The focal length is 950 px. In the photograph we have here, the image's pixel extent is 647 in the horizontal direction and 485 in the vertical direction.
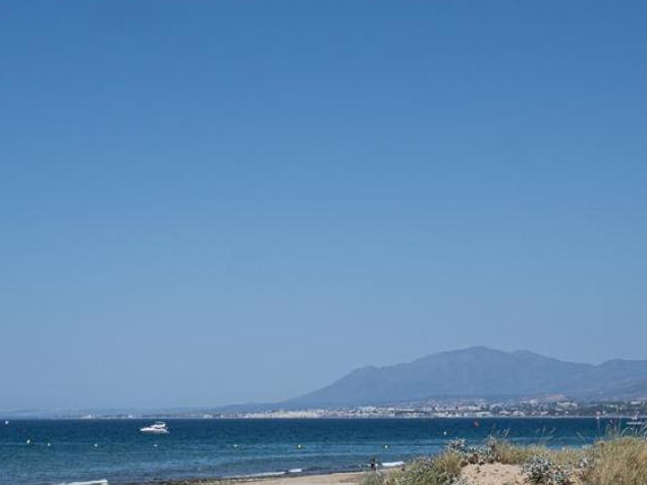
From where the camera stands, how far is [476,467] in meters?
19.5

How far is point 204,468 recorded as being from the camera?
55.1 meters

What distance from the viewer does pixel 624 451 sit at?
17836 millimetres

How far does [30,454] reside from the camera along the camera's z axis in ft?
234

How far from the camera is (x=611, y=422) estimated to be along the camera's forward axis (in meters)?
20.1

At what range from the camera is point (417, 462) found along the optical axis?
21.0 meters
